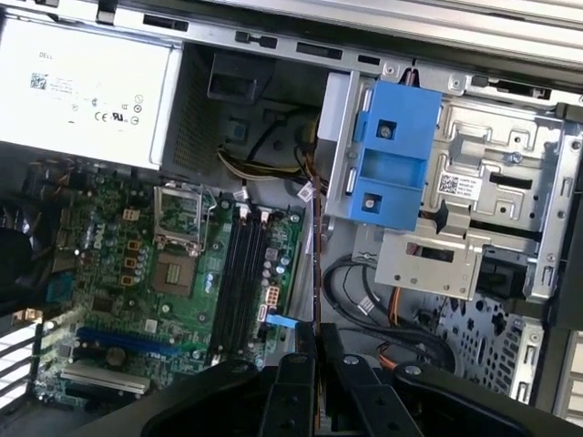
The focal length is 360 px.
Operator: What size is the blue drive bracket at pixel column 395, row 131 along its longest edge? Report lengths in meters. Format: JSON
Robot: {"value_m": 0.081}
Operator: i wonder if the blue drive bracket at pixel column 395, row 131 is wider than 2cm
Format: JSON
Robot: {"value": true}
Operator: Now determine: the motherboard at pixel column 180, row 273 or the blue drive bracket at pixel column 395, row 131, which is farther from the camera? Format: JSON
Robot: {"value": "motherboard"}
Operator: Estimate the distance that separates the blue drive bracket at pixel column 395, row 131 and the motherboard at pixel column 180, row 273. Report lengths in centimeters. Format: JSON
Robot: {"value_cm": 25.8}
